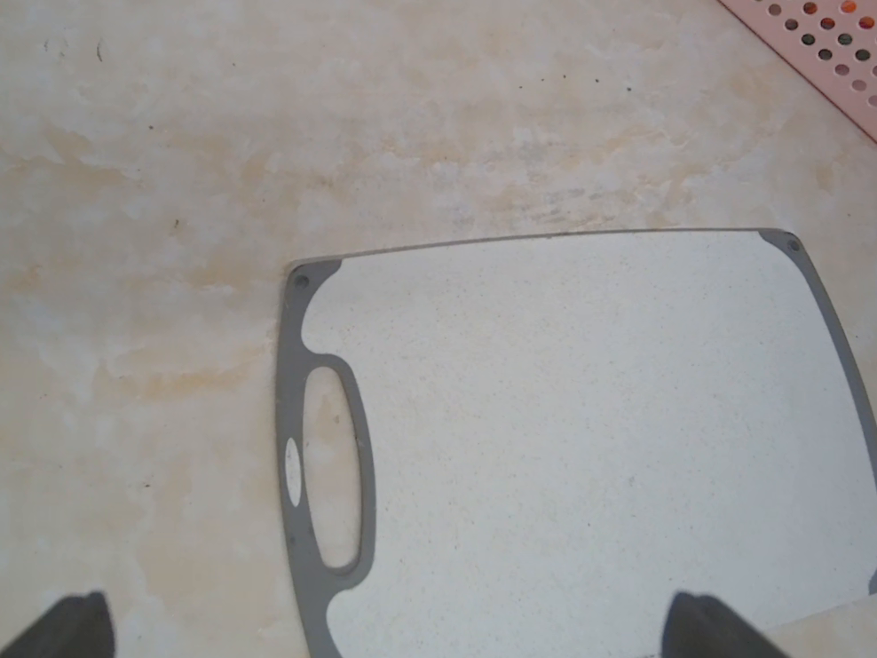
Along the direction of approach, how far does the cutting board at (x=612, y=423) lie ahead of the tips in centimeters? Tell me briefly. Something like 18.4 centimetres.
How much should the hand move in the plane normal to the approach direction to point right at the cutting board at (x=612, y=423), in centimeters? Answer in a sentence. Go 13.4 centimetres right and 12.8 centimetres down.
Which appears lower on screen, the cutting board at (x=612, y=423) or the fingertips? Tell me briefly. The fingertips are lower in the photo.
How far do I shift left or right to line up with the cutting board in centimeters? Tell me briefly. Just about 13.4 centimetres right.
